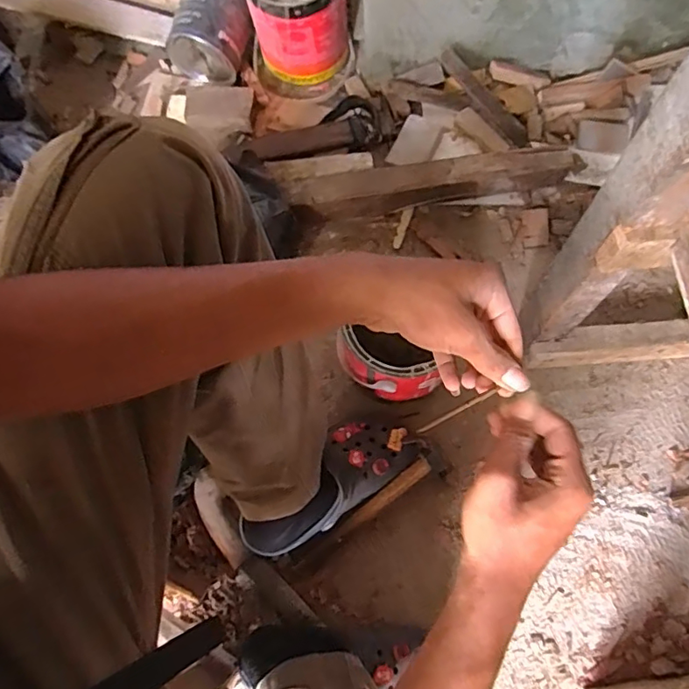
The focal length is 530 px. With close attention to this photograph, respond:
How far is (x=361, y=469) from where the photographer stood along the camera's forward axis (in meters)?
0.67

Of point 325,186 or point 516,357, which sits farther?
point 325,186

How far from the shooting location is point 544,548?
0.31 meters

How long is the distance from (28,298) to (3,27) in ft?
3.00

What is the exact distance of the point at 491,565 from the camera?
1.013ft

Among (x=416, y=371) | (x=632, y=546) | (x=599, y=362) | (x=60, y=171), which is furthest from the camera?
(x=599, y=362)

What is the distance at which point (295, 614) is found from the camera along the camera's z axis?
0.67 meters

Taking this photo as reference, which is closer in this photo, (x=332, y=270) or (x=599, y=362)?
(x=332, y=270)

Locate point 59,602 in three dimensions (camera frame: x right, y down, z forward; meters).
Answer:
(-0.193, 0.178, 0.365)

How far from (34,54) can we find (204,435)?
0.84m

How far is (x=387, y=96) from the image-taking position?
0.89 meters

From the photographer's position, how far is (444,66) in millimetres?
860

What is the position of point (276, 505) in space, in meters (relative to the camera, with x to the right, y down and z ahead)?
(-0.075, 0.182, 0.588)

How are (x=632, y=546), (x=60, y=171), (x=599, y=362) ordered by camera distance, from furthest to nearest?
(x=599, y=362) → (x=632, y=546) → (x=60, y=171)

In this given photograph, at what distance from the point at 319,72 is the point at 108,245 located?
0.70 meters

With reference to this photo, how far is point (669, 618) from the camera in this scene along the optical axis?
0.64m

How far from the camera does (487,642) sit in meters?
0.29

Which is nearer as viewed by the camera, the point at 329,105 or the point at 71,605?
the point at 71,605

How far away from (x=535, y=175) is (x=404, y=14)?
1.106ft

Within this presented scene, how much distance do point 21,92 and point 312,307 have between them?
641 mm

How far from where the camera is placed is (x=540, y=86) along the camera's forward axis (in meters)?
0.87

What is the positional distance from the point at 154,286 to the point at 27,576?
0.737ft

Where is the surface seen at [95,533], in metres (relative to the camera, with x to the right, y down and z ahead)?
(-0.172, 0.134, 0.375)
